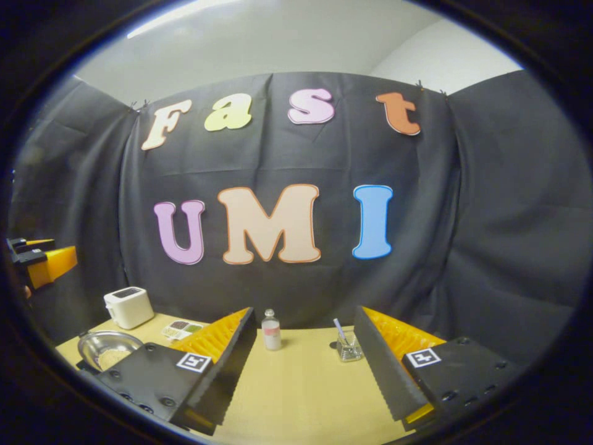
Query: Can you tell how far the small bottle at [271, 329] is from the camera? No need to be exact. Tell me briefly.
Result: Looks like 22 in.
Query: distance from pixel [296, 337] to the spoon at [339, 328]? No need to be exact. Tell me briefly.
Result: Just about 9 in.
Query: Find the depth of the spoon at [339, 328]. No need to be exact. Tell me briefly.
Result: The depth is 21 in.
Query: Estimate how far from the lens pixel [317, 264] is. No need to be exact. Tell me briefly.
Result: Close to 29 in.
Query: Please give distance of the small bottle at [271, 329] from pixel [209, 300]. No need to be exact. Tell me briefly.
Result: About 14 in.
